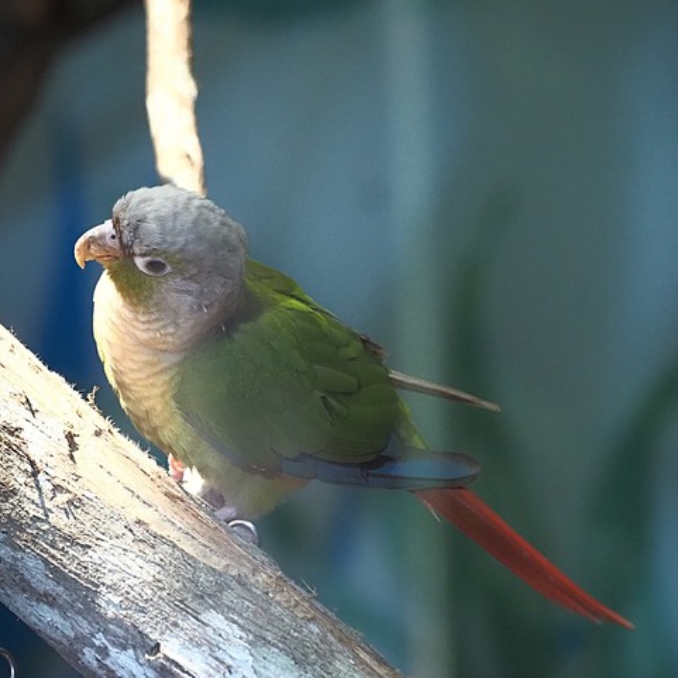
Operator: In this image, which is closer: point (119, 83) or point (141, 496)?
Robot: point (141, 496)
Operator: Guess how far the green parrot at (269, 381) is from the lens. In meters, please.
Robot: approximately 0.466 metres
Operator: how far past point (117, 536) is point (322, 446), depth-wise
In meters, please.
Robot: approximately 0.063 metres
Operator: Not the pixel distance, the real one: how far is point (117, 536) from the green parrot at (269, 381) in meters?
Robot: approximately 0.083 metres
